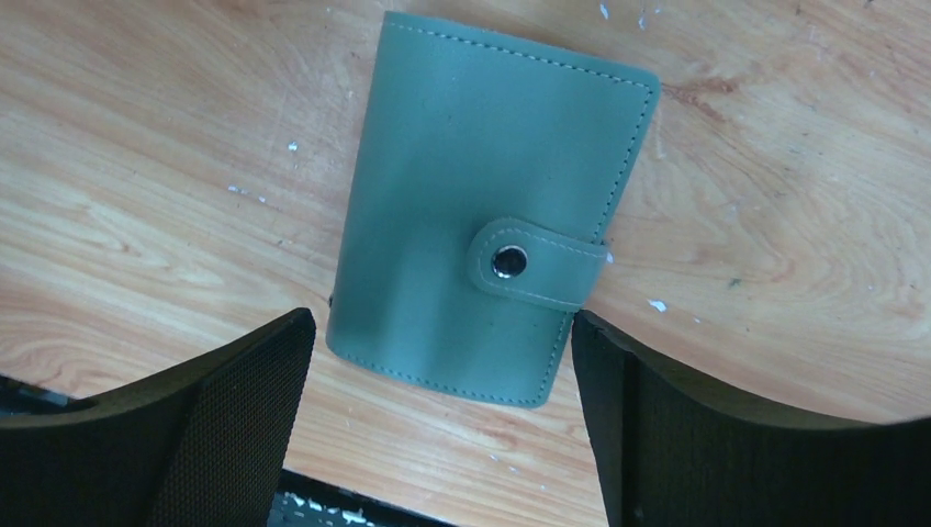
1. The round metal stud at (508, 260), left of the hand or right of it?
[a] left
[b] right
b
